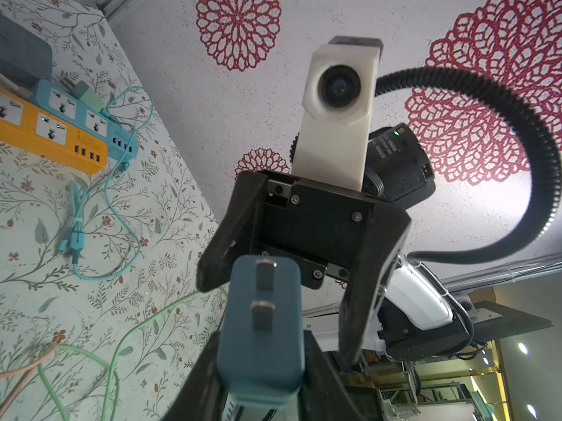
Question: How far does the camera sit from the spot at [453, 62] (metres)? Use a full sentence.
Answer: Looking through the camera, the spot at [453, 62] is about 0.539 metres away.

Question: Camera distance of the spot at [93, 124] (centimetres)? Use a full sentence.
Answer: In this image, the depth of the spot at [93, 124] is roughly 36.6 centimetres.

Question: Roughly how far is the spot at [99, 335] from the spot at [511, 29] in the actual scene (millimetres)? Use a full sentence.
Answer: The vector from the spot at [99, 335] to the spot at [511, 29] has a length of 898 millimetres.

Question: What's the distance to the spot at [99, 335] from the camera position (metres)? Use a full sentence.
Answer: The depth of the spot at [99, 335] is 0.308 metres.

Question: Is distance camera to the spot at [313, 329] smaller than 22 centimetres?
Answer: no

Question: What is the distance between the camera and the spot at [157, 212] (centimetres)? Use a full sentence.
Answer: The distance between the lens and the spot at [157, 212] is 47.5 centimetres.

